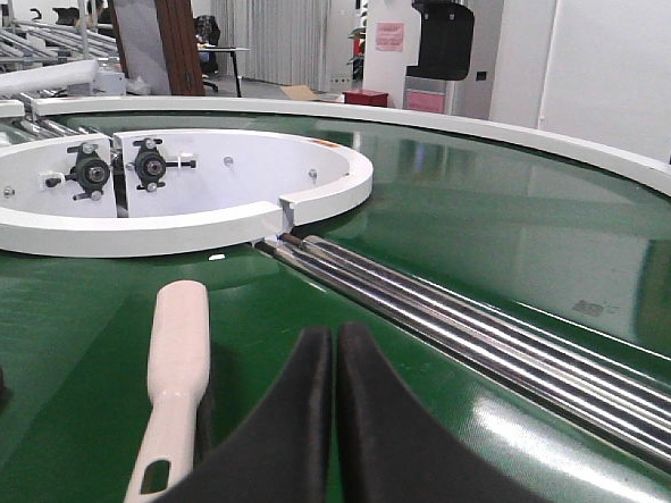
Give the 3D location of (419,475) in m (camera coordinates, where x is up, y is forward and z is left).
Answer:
(-0.026, 0.067, -0.010)

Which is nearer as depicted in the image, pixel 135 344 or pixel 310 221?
pixel 135 344

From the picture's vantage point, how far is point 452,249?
700mm

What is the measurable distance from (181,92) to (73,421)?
1843mm

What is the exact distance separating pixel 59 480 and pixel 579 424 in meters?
0.335

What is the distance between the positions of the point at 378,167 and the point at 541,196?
1.029 feet

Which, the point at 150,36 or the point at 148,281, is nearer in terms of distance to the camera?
the point at 148,281

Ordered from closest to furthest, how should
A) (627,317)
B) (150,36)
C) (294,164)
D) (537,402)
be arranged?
1. (537,402)
2. (627,317)
3. (294,164)
4. (150,36)

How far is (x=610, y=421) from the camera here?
1.317ft

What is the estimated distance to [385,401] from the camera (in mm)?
86

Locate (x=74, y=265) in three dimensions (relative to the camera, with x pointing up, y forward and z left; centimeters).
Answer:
(-1.4, 60.1, 27.8)

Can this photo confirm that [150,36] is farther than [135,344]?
Yes

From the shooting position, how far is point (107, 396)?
1.328 ft

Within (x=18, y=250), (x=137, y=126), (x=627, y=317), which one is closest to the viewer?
(x=627, y=317)

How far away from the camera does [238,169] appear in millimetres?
1157

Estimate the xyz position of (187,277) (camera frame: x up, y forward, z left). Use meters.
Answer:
(-0.027, 0.588, 0.154)

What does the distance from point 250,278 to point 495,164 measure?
0.731 m

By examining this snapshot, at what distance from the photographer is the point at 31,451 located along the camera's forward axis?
35.3 centimetres

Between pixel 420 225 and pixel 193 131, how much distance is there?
59.1cm

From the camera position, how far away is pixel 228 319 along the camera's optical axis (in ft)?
1.681

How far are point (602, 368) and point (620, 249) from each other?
1.021ft

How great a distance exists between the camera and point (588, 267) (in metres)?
0.662

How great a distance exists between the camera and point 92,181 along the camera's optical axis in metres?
1.020
